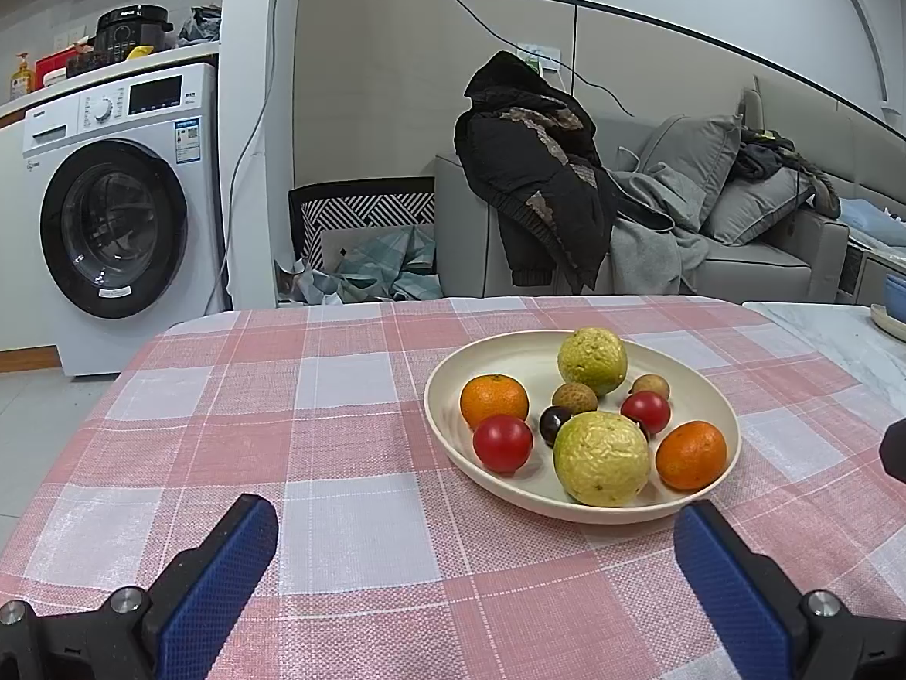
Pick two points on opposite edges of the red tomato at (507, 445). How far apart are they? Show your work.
True size ≈ 3.1 cm
Endpoints: (474, 434), (530, 453)
Size in pixels = sqrt((530 - 474)^2 + (453 - 434)^2) = 59 px
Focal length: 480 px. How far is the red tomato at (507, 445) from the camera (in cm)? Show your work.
Depth = focal length * true size / size in pixels = 480 * 3.1 / 59 = 25.2 cm
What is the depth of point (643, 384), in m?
0.304
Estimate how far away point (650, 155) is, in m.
1.382
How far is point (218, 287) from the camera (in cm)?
106.2
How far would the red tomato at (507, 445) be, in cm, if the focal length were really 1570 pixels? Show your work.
Depth = focal length * true size / size in pixels = 1570 * 3.1 / 59 = 82.5 cm
